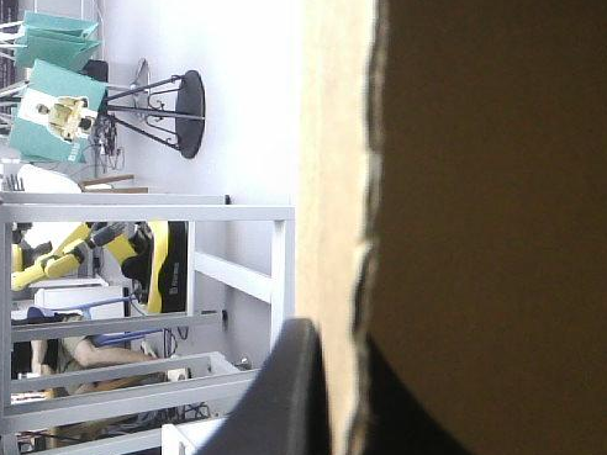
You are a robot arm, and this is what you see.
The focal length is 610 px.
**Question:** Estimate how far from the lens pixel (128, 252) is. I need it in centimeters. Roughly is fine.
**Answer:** About 347 cm

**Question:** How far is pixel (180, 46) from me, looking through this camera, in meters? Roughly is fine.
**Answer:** About 3.41 m

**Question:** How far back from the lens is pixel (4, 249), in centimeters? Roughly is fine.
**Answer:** About 173 cm

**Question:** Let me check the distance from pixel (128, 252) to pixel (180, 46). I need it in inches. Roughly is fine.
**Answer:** About 47 in

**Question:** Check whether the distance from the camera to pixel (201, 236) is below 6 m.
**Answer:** Yep

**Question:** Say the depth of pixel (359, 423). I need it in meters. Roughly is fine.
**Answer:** About 0.08 m

